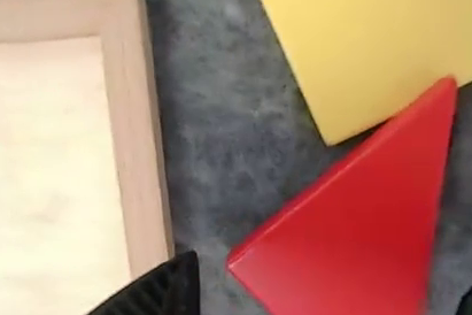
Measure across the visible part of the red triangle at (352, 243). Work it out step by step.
Physical size ~ 4.1 cm
Edge pixels: (259, 229), (430, 256)
Size in the image = sqrt((430 - 259)**2 + (256 - 229)**2) = 173 px
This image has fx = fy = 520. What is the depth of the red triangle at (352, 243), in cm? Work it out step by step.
Depth = focal length * physical size / size in the image = 520 * 4.1 / 173 = 12.3 cm
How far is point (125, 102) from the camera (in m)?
0.121
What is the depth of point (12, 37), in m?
0.120
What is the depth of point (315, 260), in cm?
12.3
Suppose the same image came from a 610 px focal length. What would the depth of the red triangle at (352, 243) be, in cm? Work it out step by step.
Depth = focal length * physical size / size in the image = 610 * 4.1 / 173 = 14.5 cm
